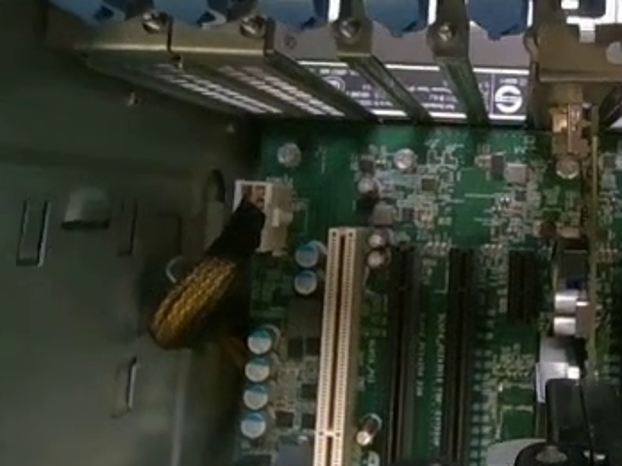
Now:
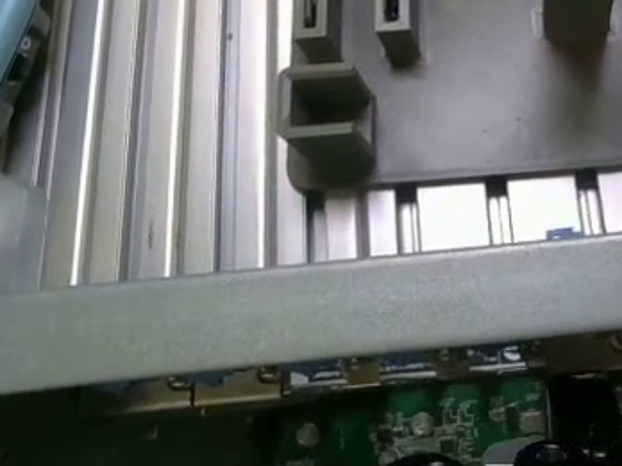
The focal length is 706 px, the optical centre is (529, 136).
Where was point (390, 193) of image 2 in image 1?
out of view
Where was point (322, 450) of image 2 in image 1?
[302, 173]
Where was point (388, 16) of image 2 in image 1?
out of view
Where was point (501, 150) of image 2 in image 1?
out of view
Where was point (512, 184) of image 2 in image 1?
out of view
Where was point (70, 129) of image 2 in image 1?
out of view
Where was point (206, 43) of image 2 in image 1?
out of view
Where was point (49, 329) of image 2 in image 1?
out of view
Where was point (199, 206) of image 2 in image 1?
out of view
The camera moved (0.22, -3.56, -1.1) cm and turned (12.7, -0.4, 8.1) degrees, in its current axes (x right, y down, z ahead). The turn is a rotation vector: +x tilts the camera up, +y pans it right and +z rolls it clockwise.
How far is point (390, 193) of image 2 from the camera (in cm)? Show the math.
In image 1: out of view, so can't triangulate
Estimated depth ≈ 30.4 cm
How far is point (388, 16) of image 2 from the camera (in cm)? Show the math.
In image 1: out of view, so can't triangulate
Estimated depth ≈ 30.4 cm
